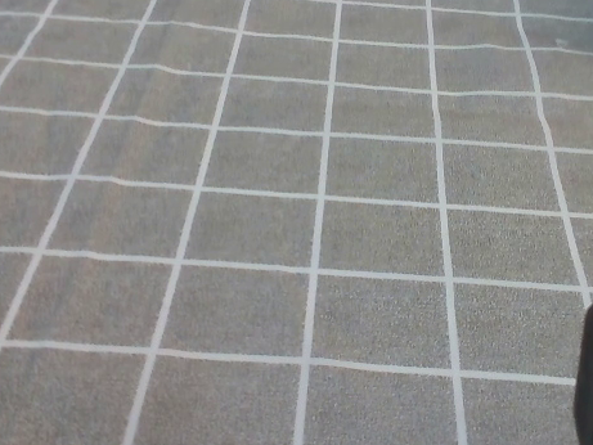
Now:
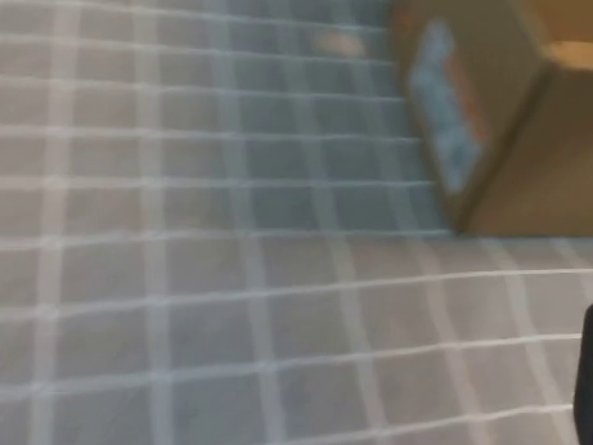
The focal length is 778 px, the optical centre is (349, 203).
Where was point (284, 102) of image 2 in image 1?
out of view
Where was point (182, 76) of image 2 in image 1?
out of view
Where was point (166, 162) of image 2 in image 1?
[522, 1]
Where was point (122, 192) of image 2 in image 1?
[482, 18]
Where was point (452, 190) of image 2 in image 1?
out of view
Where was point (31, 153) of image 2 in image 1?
out of view
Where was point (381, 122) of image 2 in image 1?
out of view
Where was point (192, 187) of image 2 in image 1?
[549, 19]
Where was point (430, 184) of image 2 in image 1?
out of view
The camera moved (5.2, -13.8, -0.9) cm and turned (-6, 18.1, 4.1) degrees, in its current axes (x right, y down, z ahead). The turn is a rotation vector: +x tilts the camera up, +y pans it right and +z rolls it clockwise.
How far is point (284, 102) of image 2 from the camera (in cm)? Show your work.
Match in image 1: out of view, so can't triangulate
Estimated depth ≈ 50.1 cm
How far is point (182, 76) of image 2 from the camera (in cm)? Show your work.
Match in image 1: out of view, so can't triangulate
Estimated depth ≈ 49.4 cm
